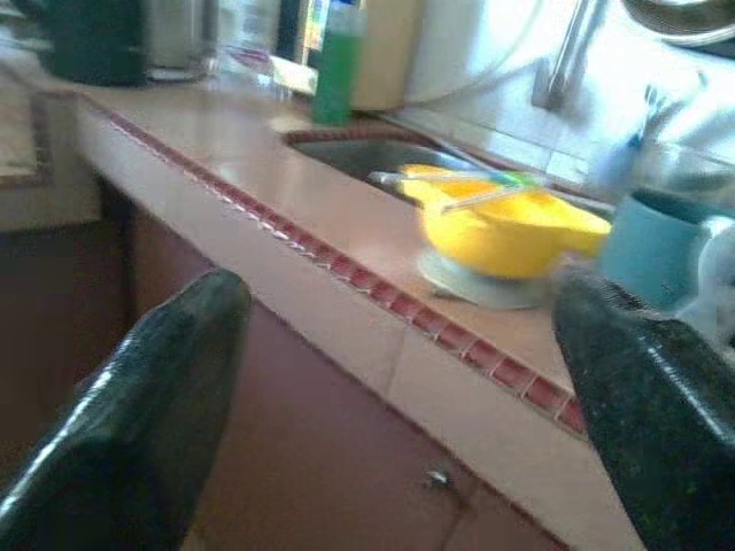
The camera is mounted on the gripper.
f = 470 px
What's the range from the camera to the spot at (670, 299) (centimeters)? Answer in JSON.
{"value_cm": 23.2}
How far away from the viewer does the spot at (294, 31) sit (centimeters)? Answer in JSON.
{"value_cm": 83.4}
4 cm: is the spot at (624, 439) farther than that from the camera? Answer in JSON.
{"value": true}
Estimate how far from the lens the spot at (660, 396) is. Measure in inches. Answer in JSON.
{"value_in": 2.5}
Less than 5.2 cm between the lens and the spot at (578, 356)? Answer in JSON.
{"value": false}
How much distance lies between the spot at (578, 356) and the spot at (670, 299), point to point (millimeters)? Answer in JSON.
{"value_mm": 183}
